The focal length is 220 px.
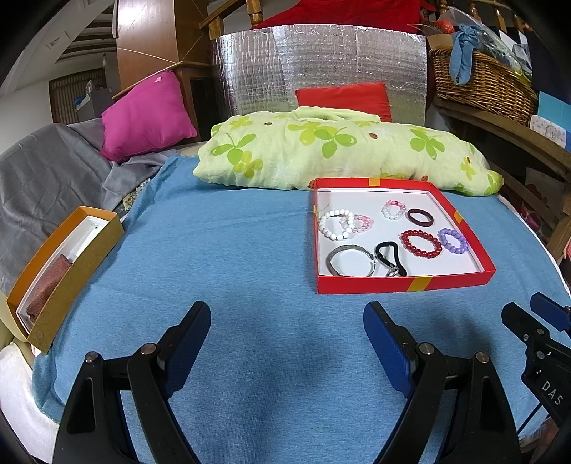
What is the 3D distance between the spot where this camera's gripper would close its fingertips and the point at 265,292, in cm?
13.8

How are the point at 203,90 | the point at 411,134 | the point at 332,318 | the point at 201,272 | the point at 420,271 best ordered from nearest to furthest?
the point at 332,318
the point at 420,271
the point at 201,272
the point at 411,134
the point at 203,90

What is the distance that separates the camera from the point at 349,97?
2.489 feet

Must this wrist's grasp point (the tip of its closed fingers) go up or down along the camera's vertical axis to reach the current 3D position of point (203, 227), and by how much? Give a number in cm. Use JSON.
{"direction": "up", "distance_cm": 6.8}

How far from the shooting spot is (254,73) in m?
0.788

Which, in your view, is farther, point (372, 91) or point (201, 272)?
point (372, 91)

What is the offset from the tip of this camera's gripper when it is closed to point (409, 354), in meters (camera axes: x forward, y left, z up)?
(-0.068, -0.045, -0.005)

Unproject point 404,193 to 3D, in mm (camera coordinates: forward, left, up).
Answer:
(408, -255, 110)

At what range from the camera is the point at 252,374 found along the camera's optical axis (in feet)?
0.614

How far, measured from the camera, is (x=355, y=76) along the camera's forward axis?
739mm

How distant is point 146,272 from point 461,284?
0.475 metres

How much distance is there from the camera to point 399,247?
0.950 feet

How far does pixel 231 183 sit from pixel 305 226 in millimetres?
239

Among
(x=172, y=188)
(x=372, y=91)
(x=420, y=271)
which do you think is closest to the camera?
(x=420, y=271)

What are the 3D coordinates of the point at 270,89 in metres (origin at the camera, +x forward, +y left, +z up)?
(0.841, 0.070, 0.736)

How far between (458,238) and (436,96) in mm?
873

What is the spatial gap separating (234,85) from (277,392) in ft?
3.763

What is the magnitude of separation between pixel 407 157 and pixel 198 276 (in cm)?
45.4

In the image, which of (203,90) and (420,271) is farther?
(203,90)

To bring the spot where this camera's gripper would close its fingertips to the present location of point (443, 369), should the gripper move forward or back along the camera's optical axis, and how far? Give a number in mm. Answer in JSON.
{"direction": "back", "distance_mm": 80}

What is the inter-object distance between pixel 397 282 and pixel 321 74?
978 millimetres

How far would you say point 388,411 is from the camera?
141mm

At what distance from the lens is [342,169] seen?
43.1 cm

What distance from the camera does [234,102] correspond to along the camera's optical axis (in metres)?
0.895

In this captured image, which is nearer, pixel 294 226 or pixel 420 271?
pixel 420 271

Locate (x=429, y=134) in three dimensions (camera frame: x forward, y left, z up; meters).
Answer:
(0.397, -0.353, 0.269)

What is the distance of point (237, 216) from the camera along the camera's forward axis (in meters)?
0.407
